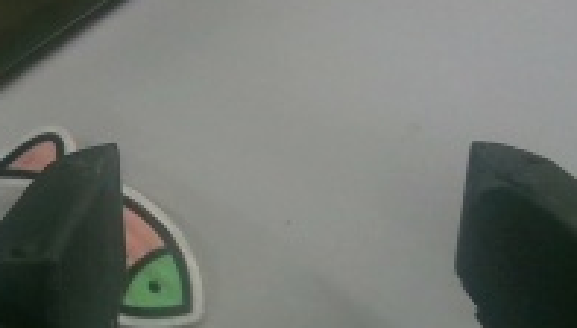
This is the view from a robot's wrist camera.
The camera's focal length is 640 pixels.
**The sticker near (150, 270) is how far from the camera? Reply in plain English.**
Measured from the camera, the sticker near (150, 270) is 5.2 inches away.

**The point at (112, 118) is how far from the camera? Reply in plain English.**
Measured from the camera, the point at (112, 118) is 6.4 inches away.

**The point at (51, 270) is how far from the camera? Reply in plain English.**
Measured from the camera, the point at (51, 270) is 2.7 inches away.

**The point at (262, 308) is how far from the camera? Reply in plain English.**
Measured from the camera, the point at (262, 308) is 5.1 inches away.

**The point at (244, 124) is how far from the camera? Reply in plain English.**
Measured from the camera, the point at (244, 124) is 6.4 inches away.

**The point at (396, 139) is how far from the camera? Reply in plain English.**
Measured from the camera, the point at (396, 139) is 6.5 inches away.

